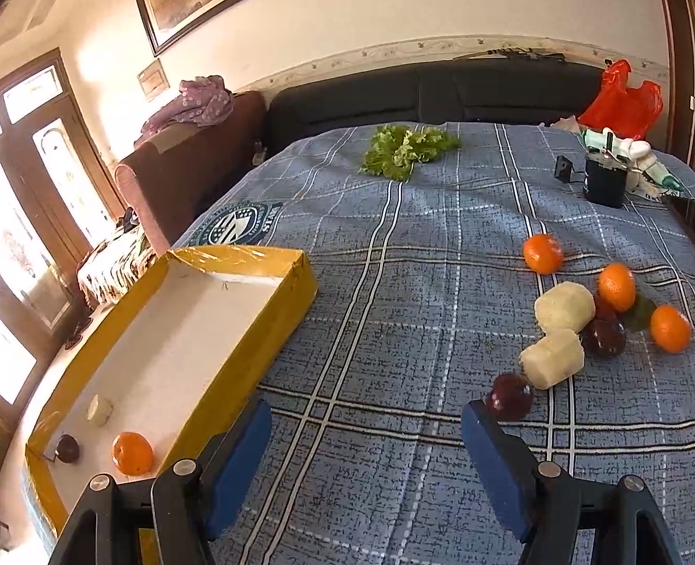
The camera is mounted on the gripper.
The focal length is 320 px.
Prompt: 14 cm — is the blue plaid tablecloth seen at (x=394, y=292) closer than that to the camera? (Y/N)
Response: N.

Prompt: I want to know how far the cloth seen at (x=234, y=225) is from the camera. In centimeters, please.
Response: 44.9

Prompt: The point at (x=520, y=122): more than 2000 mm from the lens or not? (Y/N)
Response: N.

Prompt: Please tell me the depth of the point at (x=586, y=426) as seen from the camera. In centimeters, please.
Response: 13.5

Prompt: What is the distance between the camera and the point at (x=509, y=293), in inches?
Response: 9.0

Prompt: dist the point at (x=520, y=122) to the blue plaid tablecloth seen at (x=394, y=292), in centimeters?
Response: 131.2

